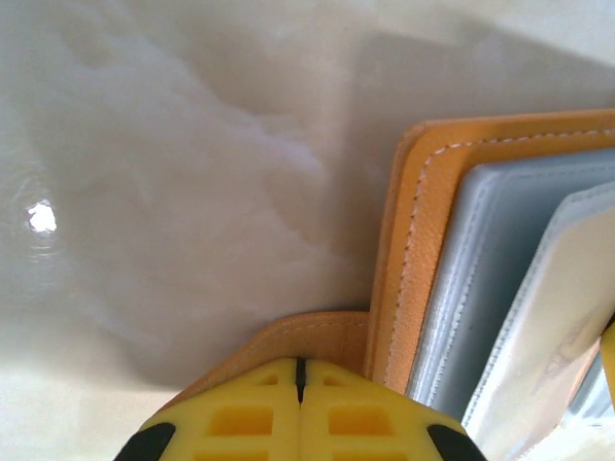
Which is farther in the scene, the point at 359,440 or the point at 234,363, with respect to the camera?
the point at 234,363

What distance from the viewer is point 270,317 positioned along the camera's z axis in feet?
0.277

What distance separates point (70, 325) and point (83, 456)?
42 mm

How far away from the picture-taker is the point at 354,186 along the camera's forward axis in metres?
0.073

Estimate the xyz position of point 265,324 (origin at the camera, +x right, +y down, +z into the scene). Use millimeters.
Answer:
(-9, 20, 85)

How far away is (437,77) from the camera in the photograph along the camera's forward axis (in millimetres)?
66

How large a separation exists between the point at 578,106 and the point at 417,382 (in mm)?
63

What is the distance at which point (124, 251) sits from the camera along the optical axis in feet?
0.224

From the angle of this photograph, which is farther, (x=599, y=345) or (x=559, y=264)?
(x=599, y=345)

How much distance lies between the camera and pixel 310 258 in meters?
0.079

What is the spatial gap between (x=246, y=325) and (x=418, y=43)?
0.061m

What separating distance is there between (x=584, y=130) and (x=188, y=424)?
80 millimetres

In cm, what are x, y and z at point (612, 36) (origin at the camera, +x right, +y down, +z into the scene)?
(5.2, -3.3, 7.0)

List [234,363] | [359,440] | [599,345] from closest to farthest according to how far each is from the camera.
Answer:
[359,440], [234,363], [599,345]

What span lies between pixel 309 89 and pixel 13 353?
0.072 metres

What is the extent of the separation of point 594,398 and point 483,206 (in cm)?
9.6

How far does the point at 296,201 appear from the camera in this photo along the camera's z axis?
71 mm

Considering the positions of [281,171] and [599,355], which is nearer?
[281,171]

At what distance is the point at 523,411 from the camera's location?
0.336ft

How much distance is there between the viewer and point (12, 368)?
75 millimetres

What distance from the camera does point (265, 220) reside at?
7.2cm

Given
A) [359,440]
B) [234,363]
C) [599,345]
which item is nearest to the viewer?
[359,440]

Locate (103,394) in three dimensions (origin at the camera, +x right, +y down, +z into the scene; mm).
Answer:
(-44, 35, 85)
